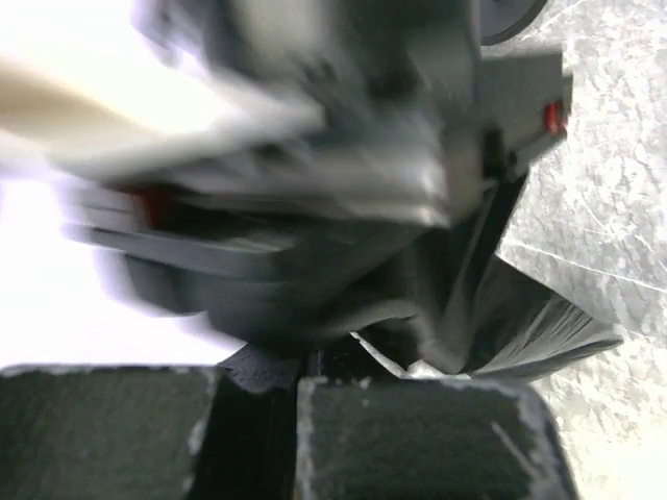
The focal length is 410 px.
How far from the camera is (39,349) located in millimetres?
494

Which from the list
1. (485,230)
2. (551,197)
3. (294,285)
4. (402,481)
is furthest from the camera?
(551,197)

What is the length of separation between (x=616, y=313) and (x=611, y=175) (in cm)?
12.9

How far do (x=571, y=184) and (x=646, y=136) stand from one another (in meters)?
0.07

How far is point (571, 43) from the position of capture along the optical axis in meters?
0.44

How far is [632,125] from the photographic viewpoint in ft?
1.24

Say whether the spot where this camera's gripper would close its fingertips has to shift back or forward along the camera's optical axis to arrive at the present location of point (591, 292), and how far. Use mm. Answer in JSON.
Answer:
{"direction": "forward", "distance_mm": 221}

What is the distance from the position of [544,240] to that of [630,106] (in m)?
0.14

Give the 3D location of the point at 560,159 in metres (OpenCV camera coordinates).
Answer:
(0.235, -0.096, 0.417)

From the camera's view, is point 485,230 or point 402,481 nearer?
point 402,481

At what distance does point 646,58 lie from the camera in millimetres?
382

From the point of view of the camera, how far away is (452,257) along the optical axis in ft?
0.37

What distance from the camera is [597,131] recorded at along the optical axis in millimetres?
397

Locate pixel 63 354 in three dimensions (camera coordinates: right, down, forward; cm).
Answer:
(-34.1, 12.9, 51.2)

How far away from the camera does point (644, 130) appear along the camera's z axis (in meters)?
0.37

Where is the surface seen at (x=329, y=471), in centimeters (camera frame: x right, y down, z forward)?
(0.0, 1.6, 2.9)

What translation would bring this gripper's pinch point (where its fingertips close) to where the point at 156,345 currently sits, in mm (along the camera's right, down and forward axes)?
(-254, 120, 453)

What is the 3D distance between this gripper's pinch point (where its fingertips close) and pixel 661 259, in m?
0.34

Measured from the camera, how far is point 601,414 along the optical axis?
0.34m

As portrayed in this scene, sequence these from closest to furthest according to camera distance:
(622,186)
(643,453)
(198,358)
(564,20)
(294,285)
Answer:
(294,285) → (643,453) → (622,186) → (564,20) → (198,358)

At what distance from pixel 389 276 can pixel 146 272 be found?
43 mm

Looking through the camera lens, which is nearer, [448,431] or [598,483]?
[448,431]

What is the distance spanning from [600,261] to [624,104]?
0.508 feet

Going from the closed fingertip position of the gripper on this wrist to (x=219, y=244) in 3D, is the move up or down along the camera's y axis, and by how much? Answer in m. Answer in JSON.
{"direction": "up", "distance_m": 0.019}

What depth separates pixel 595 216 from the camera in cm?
38.2

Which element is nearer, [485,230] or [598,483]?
[485,230]
